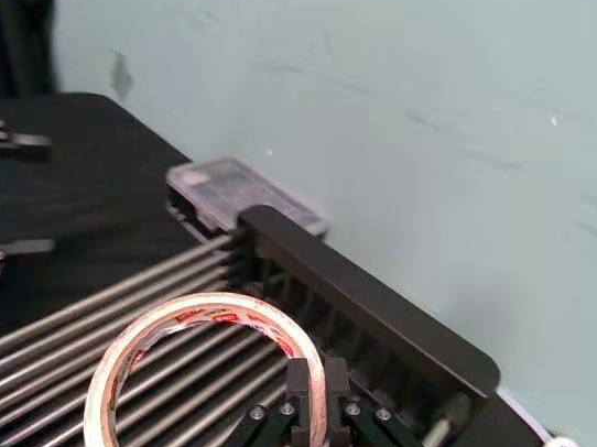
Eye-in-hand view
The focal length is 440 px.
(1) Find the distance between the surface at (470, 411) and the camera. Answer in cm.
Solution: Approximately 23.9 centimetres.
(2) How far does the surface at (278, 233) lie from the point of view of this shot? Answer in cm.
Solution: Approximately 32.9 centimetres.
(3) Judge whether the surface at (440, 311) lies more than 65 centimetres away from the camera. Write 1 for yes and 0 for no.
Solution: 0
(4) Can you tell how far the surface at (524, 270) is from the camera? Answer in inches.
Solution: Approximately 11.7 inches.
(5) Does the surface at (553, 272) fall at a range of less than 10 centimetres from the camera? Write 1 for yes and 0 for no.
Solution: 0
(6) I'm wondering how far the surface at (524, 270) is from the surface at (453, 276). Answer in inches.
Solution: Approximately 2.3 inches.
